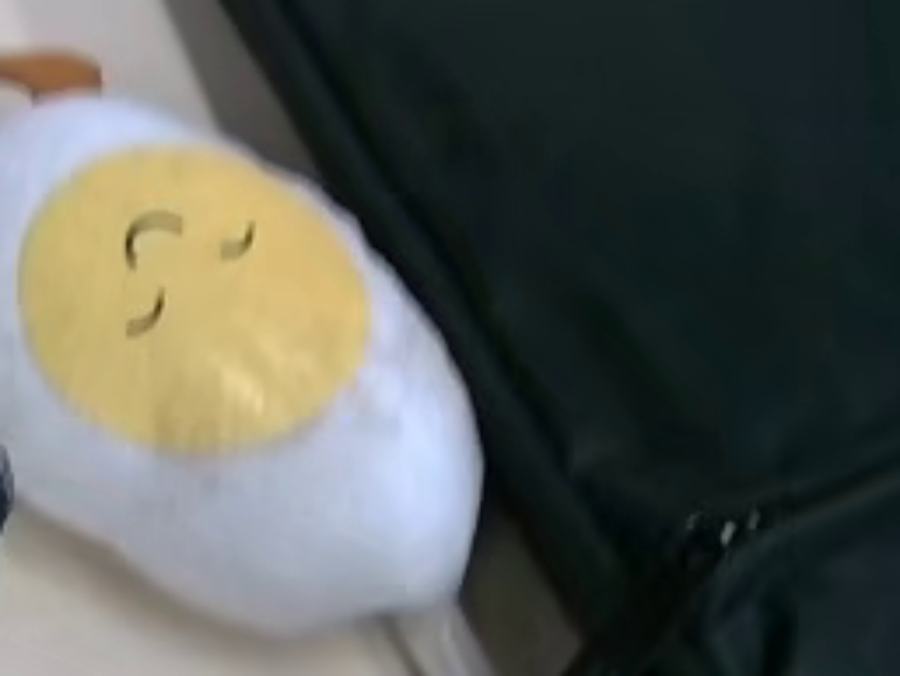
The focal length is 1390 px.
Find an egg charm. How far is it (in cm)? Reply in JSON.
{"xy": [204, 376], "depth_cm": 17.7}
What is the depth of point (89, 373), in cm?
18.0
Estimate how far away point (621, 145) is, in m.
0.235
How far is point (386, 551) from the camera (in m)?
0.186
